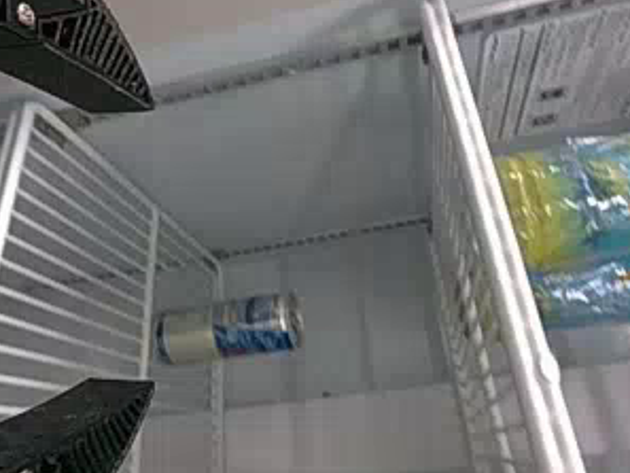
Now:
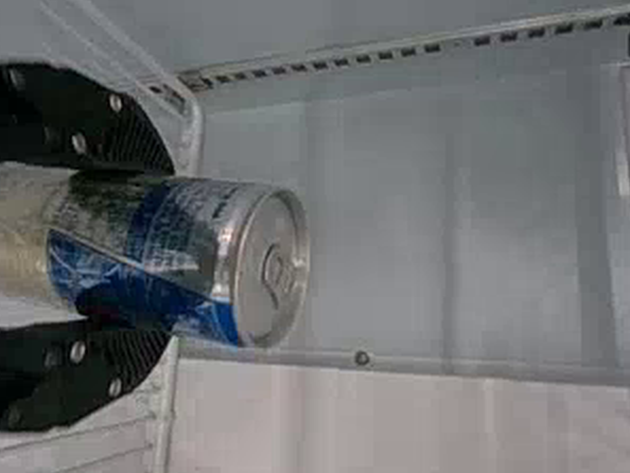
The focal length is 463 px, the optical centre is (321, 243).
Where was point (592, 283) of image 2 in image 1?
[432, 338]
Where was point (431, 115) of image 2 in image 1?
[347, 262]
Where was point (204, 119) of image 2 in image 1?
[224, 272]
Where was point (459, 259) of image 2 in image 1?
[369, 335]
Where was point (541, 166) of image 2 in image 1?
[402, 284]
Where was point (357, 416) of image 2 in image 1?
[328, 421]
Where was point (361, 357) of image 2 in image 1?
[325, 393]
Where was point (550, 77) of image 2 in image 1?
[401, 241]
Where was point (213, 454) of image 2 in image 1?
[251, 459]
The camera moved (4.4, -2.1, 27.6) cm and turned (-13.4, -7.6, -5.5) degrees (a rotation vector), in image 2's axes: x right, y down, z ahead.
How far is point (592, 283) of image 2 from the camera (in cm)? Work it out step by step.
Match in image 1: (432, 338)
Lens distortion: small
With the camera's turn undone = (432, 338) rotated by (13.4, 7.6, 5.5) degrees = (491, 243)
Shift in x = 491 − 592 = -101 px
Pixels from centre = 491 − 321 = 170 px
Depth = (focal length × move right − pixels from centre × move ahead) / shift = (463 × 4.4 − 170 × 27.6) / (-101) = (2037.2 − 4692) / (-101) = -2654.8 / (-101) = 26.3 cm
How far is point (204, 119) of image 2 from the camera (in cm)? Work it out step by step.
Match in image 1: (224, 272)
Lens distortion: small
With the camera's turn undone = (224, 272) rotated by (13.4, 7.6, 5.5) degrees = (289, 157)
Shift in x = 289 − 204 = 85 px
Pixels from centre = 289 − 321 = -32 px
Depth = (focal length × move right − pixels from centre × move ahead) / shift = (463 × 4.4 − (-32) × 27.6) / 85 = (2037.2 − (-883.2)) / 85 = 2920.4 / 85 = 34.4 cm
